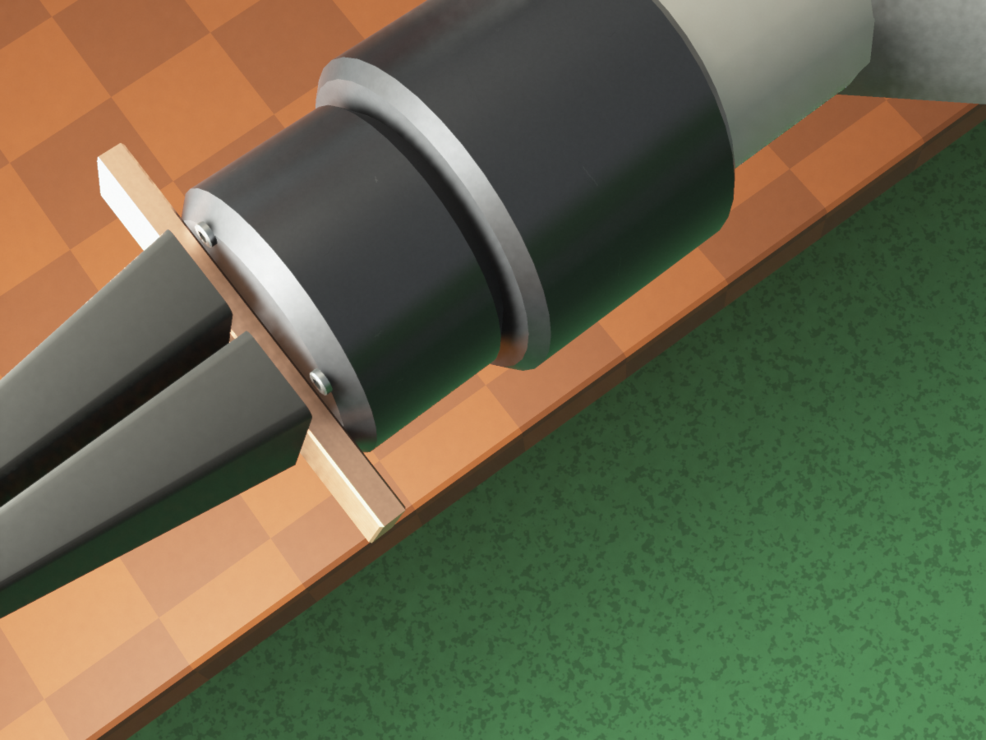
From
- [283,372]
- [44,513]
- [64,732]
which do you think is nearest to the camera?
[44,513]

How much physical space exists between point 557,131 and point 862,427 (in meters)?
1.078

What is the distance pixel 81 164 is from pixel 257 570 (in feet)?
0.678

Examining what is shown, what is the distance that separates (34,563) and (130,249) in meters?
0.439

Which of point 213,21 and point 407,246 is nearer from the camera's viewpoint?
point 407,246

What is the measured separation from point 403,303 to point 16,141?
484 mm

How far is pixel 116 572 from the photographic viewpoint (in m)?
0.637

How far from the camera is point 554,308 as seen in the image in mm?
291

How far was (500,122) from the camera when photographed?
28.0 centimetres

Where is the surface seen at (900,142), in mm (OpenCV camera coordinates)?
(176, -98, 678)

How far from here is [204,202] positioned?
28.4cm

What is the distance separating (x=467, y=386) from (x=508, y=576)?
26.02 inches

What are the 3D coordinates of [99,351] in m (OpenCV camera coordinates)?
(-0.068, -0.003, 0.272)

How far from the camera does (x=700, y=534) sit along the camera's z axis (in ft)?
4.245

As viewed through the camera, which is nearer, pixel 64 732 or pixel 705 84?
pixel 705 84

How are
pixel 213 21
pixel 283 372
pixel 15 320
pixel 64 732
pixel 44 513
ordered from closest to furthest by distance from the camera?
pixel 44 513
pixel 283 372
pixel 64 732
pixel 15 320
pixel 213 21

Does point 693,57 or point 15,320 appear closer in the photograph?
point 693,57

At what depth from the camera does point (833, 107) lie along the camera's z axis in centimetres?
68.6

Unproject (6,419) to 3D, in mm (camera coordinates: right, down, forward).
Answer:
(-83, 9, 268)

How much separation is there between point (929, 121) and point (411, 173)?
1.491 feet

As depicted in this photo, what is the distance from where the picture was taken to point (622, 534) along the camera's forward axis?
1298 millimetres

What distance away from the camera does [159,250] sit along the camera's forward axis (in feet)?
0.909

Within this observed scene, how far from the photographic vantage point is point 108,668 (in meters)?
0.624
